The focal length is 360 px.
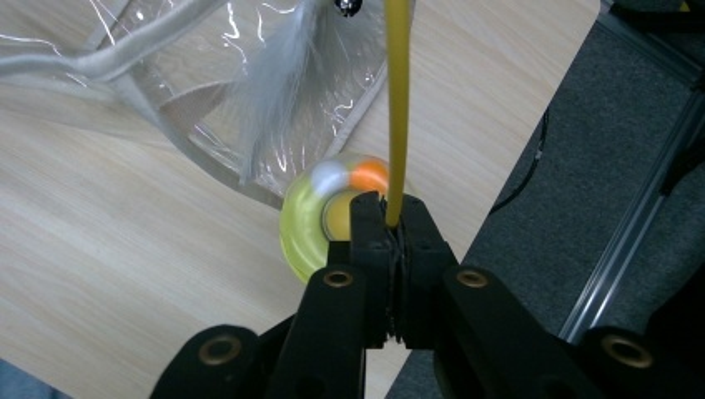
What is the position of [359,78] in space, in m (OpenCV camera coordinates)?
(0.008, -0.114, 0.343)

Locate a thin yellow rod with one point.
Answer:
[398, 98]

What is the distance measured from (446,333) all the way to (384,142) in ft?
0.934

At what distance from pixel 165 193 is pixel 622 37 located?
1.292 meters

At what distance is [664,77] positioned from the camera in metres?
1.051

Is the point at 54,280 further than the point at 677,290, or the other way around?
the point at 677,290

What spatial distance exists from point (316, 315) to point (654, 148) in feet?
4.326

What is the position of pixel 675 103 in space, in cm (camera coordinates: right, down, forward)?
(94.5, -27.8, 104.7)

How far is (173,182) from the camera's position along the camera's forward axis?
12.86 inches

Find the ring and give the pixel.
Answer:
(303,228)

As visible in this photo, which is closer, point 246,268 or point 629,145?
point 246,268

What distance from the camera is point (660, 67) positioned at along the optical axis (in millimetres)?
1052

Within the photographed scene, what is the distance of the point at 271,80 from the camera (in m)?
0.338

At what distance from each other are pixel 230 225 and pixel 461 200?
21.8cm

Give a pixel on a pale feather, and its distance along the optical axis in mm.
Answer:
[270,92], 337 mm

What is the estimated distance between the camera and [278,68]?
339mm

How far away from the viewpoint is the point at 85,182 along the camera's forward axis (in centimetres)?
32.0

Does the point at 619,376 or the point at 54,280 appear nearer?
the point at 619,376

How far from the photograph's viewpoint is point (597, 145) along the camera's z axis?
3.353ft

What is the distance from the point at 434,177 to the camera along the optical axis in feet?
1.140
